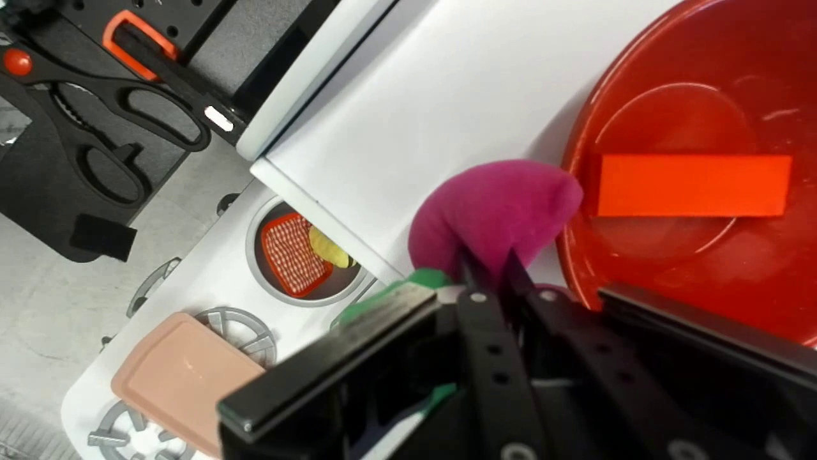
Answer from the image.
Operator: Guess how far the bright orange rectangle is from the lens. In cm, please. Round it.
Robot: 19 cm
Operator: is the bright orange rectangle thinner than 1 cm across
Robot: No
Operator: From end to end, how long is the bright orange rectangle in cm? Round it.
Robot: 8 cm
